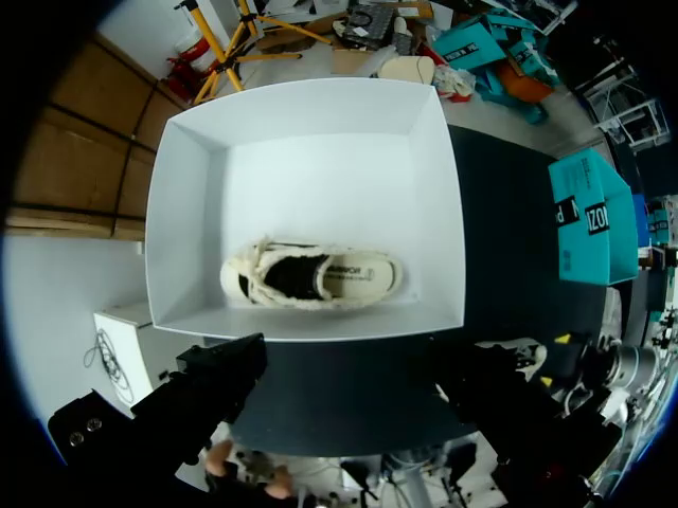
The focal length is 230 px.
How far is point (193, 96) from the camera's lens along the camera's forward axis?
86.9cm

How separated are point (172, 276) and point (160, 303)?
0.150 feet

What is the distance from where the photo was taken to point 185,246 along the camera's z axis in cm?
28.6

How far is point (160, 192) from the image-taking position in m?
0.218

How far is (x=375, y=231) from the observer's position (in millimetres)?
342

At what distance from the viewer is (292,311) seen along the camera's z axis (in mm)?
318

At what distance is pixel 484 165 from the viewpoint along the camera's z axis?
346mm

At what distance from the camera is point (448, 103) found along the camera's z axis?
110.3 centimetres

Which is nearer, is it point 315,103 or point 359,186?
point 315,103

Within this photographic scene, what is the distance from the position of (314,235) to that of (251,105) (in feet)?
0.720

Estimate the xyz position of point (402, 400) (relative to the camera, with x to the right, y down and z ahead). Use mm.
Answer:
(105, 261, 348)

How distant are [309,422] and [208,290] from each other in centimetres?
31.3

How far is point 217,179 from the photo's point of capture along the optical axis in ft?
1.101

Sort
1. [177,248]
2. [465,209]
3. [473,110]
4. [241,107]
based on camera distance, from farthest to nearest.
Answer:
[473,110], [465,209], [177,248], [241,107]

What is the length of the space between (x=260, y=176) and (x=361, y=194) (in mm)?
172

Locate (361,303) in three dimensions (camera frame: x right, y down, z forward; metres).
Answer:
(0.021, 0.056, 0.287)

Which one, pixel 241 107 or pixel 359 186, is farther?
pixel 359 186

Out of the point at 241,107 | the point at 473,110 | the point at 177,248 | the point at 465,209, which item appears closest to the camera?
the point at 241,107

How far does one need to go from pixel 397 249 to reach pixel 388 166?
13.7 cm

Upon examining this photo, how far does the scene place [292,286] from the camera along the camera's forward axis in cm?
28.1

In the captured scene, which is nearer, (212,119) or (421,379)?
(212,119)

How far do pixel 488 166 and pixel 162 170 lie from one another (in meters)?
0.555

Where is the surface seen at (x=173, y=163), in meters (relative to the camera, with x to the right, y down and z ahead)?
(-0.254, -0.143, 0.235)
